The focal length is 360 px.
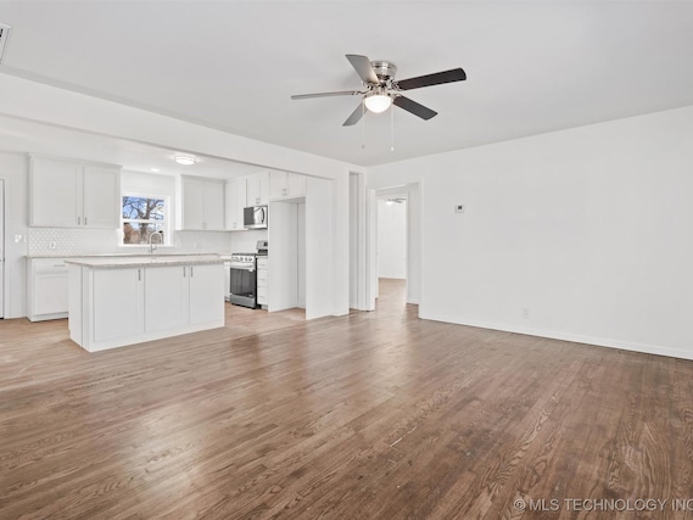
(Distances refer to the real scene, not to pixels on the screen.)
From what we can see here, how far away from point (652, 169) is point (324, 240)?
421 centimetres

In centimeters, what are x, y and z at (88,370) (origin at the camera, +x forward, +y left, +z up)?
(330, 234, -100)

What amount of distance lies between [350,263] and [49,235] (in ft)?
16.4

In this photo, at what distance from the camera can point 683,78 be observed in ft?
9.79

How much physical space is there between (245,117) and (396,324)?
132 inches

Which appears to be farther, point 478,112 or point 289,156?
point 289,156

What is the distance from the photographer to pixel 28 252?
19.2ft

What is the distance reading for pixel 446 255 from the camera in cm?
542

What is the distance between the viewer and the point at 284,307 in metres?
6.52

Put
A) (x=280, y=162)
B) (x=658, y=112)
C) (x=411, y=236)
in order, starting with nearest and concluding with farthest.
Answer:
(x=658, y=112)
(x=280, y=162)
(x=411, y=236)

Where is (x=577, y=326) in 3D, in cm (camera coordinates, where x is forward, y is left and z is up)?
(429, -272, -79)

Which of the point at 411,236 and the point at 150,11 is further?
the point at 411,236

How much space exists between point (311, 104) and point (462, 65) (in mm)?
1422

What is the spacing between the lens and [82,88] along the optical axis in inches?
123

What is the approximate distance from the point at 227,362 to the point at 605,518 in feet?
9.95

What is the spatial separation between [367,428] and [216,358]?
201cm

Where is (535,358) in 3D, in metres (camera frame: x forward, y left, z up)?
(3.68, -1.91, -1.00)

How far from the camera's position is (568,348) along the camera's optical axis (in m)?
4.02

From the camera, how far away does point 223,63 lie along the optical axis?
9.02ft

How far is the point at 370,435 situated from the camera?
220cm

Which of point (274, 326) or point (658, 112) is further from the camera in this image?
point (274, 326)

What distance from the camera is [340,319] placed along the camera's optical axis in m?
5.64

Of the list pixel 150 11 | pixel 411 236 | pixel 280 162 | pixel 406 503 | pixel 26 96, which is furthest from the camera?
pixel 411 236
